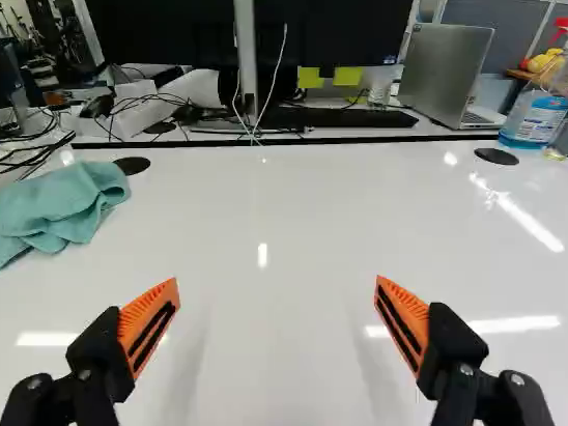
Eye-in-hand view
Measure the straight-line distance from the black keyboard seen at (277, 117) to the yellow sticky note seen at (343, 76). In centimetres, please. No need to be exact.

24

